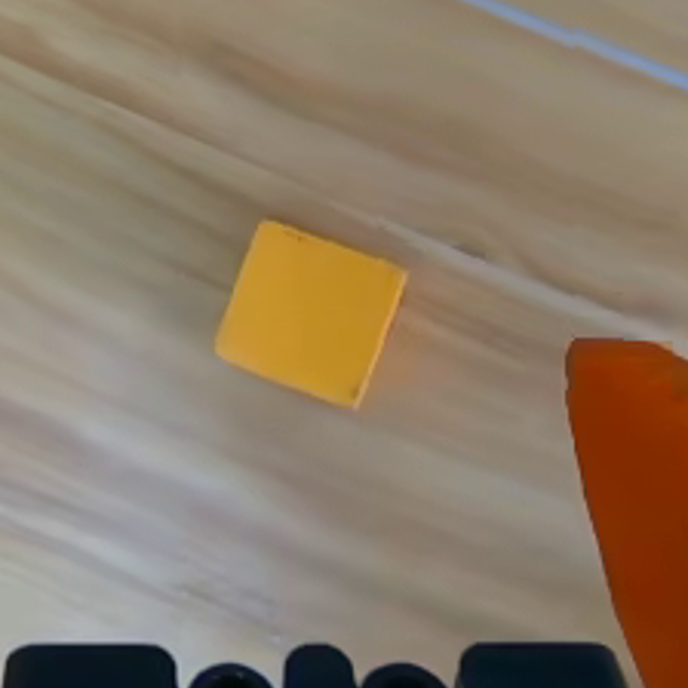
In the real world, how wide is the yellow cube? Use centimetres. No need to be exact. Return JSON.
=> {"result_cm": 4}
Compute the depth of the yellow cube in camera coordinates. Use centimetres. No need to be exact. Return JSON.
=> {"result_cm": 31}
